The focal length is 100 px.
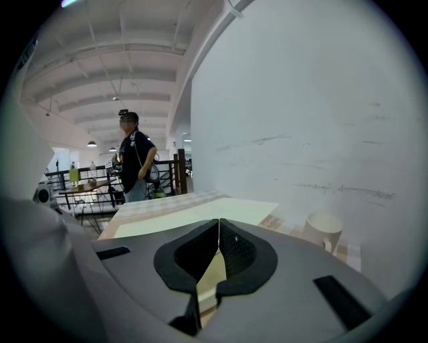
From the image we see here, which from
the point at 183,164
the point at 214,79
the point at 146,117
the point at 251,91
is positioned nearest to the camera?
the point at 251,91

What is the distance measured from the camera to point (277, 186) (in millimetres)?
319

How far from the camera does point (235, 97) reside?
456 millimetres

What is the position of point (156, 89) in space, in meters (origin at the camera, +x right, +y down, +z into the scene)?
(-2.204, -2.932, 2.734)

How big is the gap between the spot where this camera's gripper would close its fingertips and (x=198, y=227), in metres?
0.021

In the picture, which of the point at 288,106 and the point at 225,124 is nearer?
the point at 288,106

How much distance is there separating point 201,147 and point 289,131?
76.6cm

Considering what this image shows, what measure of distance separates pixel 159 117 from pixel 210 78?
4984 mm

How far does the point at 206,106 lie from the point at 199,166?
1.816 feet

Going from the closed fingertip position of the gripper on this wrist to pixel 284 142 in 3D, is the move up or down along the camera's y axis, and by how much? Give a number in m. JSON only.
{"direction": "up", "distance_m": 0.142}

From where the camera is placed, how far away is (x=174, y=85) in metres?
2.686

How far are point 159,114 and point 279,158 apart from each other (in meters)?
5.697

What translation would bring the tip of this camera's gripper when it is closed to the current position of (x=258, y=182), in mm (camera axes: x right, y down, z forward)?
(173, -4, 287)

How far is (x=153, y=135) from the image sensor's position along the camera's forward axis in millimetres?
4606

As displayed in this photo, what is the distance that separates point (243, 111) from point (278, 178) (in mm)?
333

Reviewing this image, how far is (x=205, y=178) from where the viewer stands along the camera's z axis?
0.874 metres

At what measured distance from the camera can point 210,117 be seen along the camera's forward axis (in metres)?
0.714

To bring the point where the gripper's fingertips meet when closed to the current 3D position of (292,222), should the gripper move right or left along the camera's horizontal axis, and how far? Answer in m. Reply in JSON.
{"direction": "right", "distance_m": 0.253}

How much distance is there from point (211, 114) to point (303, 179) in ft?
2.278

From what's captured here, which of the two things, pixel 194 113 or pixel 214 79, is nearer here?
pixel 214 79

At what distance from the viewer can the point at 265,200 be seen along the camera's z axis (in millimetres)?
364

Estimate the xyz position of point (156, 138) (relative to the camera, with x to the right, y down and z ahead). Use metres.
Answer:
(-3.193, -1.689, 4.689)

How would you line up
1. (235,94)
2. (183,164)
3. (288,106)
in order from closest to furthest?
1. (288,106)
2. (235,94)
3. (183,164)

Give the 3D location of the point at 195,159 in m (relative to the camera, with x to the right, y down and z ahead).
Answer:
(-0.243, -0.119, 1.086)

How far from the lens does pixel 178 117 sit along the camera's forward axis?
2395 millimetres

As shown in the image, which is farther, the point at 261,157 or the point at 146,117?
the point at 146,117

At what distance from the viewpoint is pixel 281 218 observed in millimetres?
303
